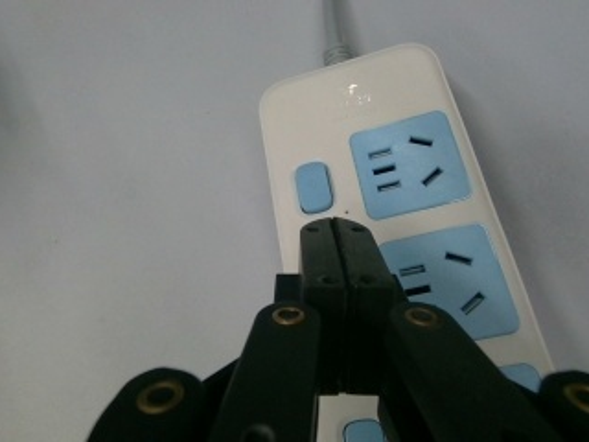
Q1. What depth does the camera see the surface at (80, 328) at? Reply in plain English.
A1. It's roughly 0.180 m from the lens.

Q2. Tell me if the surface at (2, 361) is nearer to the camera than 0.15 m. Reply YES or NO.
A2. NO

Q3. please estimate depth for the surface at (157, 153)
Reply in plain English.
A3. 0.200 m, roughly.

